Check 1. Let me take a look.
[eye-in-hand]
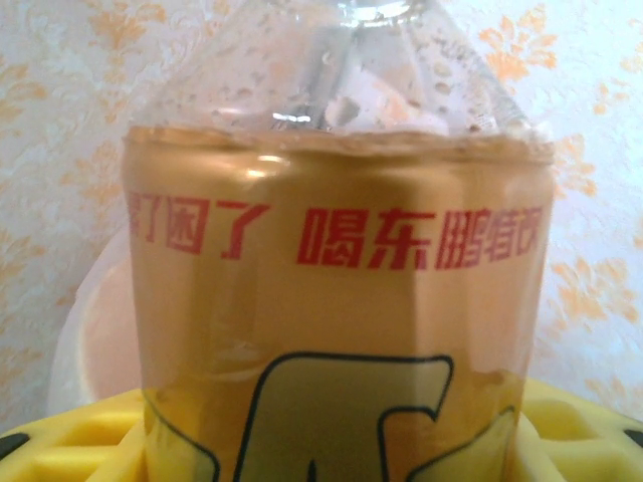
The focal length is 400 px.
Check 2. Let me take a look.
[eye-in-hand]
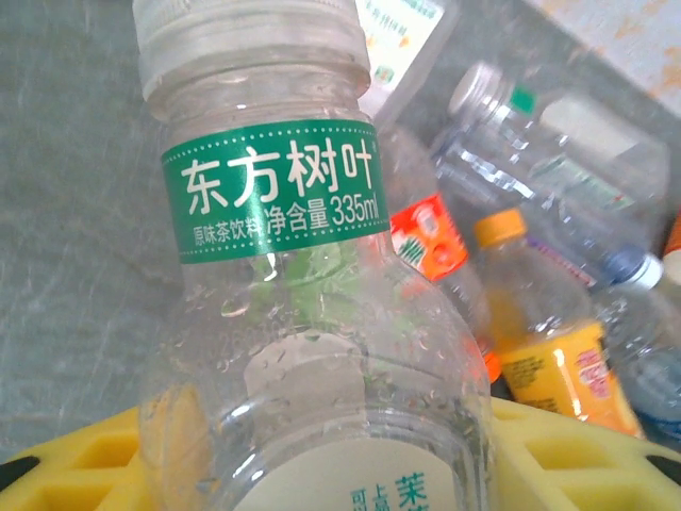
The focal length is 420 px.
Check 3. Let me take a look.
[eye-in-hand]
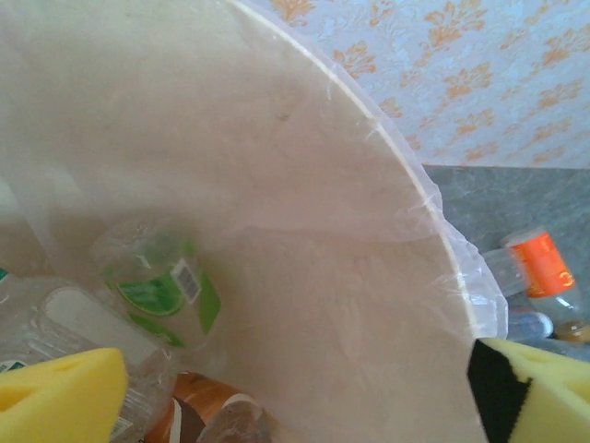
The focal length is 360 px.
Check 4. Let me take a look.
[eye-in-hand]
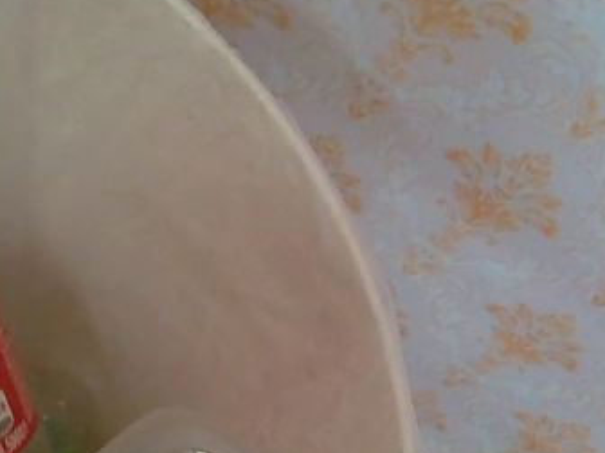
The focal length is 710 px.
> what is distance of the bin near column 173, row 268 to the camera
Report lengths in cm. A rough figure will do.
21 centimetres
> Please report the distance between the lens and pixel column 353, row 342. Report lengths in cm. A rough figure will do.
15 centimetres
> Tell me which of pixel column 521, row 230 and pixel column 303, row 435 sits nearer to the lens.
pixel column 303, row 435
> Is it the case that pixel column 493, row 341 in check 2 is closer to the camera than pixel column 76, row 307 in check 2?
no
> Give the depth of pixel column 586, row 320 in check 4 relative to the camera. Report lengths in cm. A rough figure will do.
33 centimetres
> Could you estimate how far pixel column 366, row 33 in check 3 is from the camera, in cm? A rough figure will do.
30 centimetres
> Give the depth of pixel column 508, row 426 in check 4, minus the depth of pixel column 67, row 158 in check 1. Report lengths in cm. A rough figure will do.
15 centimetres
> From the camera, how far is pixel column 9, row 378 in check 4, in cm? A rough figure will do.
22 centimetres
